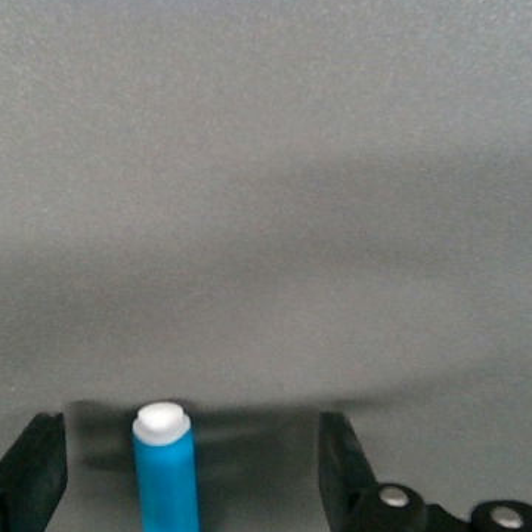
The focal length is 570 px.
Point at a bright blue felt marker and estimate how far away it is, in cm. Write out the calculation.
Position in the image: (161, 424)
Opposite edges: (141, 500), (195, 496)
Size in pixels = sqrt((195 - 141)**2 + (500 - 496)**2) = 54 px
True size ~ 1.5 cm
Distance = focal length * true size / size in pixels = 570 * 1.5 / 54 = 15.8 cm
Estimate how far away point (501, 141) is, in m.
0.14
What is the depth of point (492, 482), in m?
0.16
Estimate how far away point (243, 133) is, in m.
0.14
